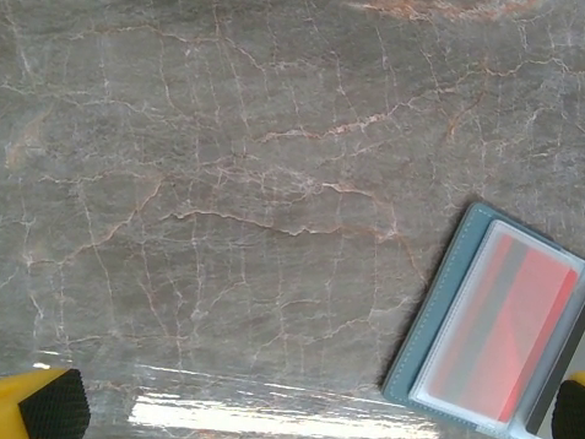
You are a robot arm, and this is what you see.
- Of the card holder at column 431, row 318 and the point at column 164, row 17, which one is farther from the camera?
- The card holder at column 431, row 318
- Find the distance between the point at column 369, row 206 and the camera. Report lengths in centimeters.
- About 22.0 centimeters
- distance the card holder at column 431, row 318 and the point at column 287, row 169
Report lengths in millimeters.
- About 100 millimeters
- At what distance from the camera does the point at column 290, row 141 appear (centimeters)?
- About 20.9 centimeters
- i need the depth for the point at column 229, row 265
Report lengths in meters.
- About 0.211 meters
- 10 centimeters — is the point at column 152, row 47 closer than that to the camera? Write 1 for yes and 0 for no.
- 0
